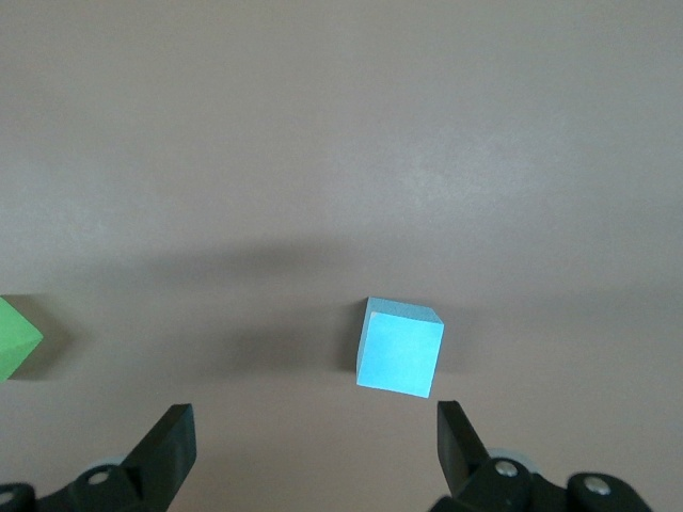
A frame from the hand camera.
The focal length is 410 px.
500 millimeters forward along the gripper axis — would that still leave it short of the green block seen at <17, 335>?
No.
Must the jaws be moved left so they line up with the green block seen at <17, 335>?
Yes.
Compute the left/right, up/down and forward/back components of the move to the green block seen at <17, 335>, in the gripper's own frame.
Left by 286 millimeters, down by 36 millimeters, forward by 211 millimeters.
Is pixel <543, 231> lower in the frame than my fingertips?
No.
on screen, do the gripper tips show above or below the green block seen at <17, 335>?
Below.
